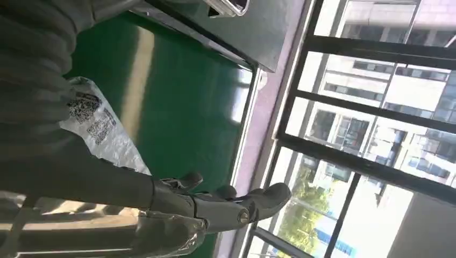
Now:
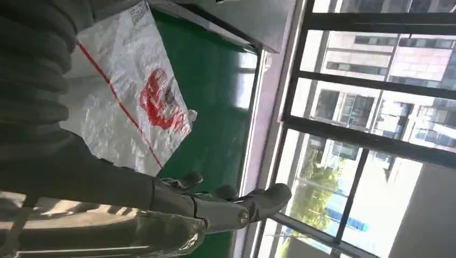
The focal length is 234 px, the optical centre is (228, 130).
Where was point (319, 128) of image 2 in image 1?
[313, 149]
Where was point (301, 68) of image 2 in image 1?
[299, 87]
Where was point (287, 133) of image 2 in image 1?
[280, 150]
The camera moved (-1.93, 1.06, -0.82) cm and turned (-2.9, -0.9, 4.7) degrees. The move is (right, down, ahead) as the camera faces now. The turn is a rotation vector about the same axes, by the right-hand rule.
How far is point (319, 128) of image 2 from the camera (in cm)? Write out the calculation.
Match in image 1: (313, 149)
Lens distortion: small
With the camera's turn undone = (313, 149) rotated by (2.9, 0.9, -4.7) degrees = (318, 130)
Disparity in y = 130 - 128 = 2 px, too small to triangulate
Estimated depth: about 247.8 cm
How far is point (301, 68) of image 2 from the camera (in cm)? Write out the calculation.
Match in image 1: (299, 87)
Lens distortion: small
With the camera's turn undone = (299, 87) rotated by (2.9, 0.9, -4.7) degrees = (300, 68)
Disparity in x = 300 - 301 = -1 px, too small to triangulate
Estimated depth: about 257.6 cm
